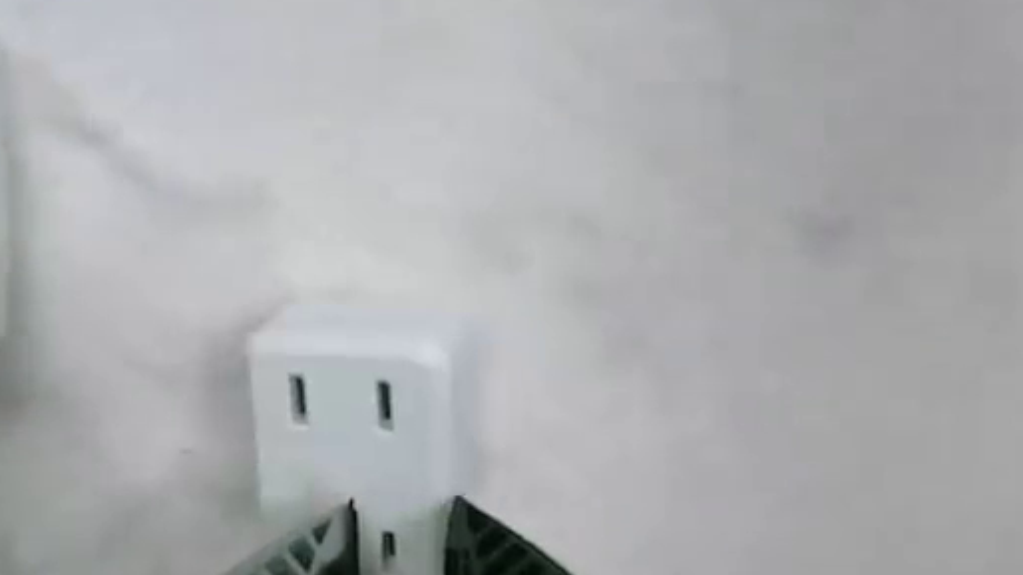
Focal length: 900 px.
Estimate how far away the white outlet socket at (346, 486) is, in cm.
12.9
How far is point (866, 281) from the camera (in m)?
0.120
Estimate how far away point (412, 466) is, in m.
0.125
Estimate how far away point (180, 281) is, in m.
0.124
